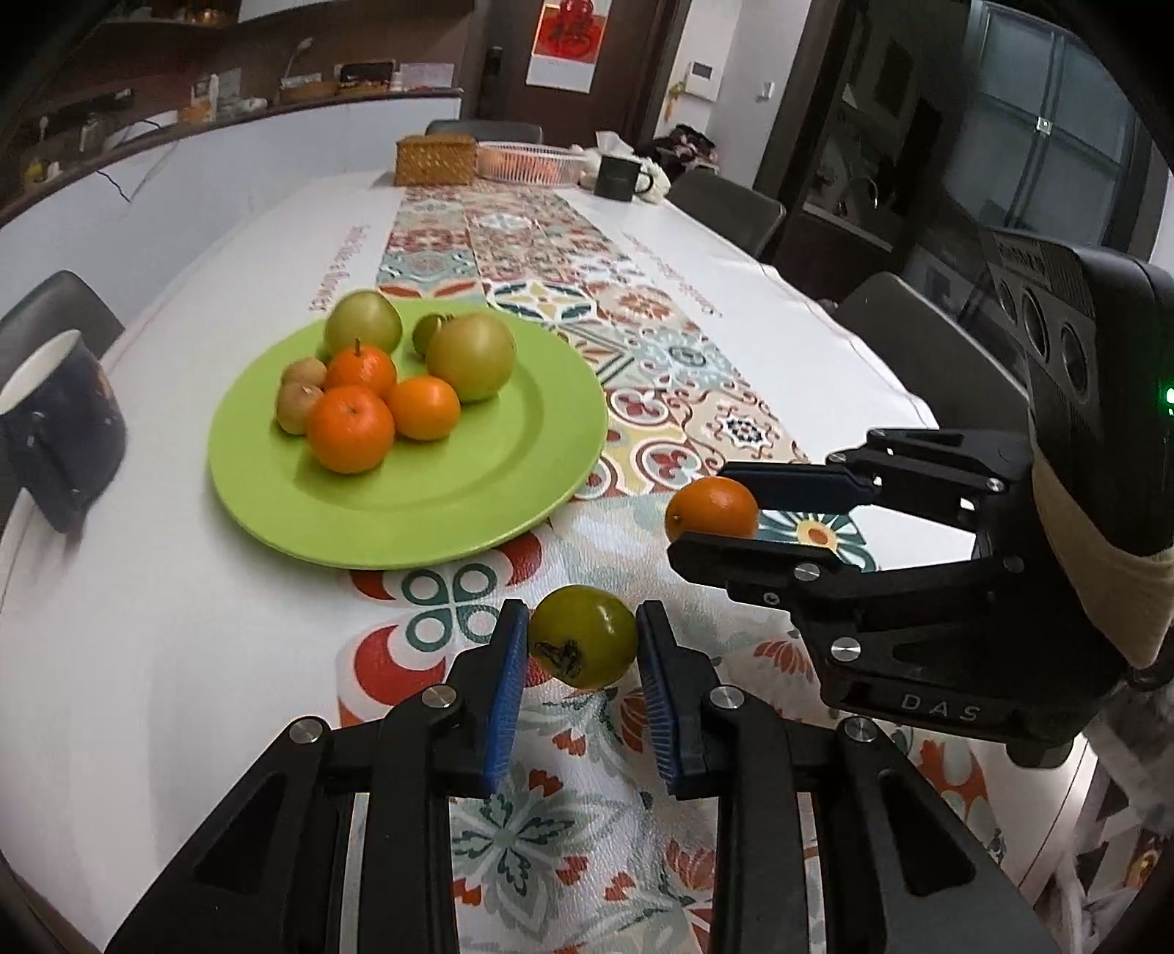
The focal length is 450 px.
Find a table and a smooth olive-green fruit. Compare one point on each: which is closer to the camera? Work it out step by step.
Table: pixel (221, 588), depth ≈ 14.7 cm
Smooth olive-green fruit: pixel (582, 644), depth ≈ 11.1 cm
Depths: 11.1 < 14.7
Closer to the camera: smooth olive-green fruit
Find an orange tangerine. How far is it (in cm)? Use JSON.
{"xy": [711, 508], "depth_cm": 14.7}
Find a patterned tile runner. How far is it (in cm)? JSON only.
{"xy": [558, 279], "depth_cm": 40.5}
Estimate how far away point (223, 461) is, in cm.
16.5
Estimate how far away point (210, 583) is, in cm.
14.7
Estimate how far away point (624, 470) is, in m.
0.241
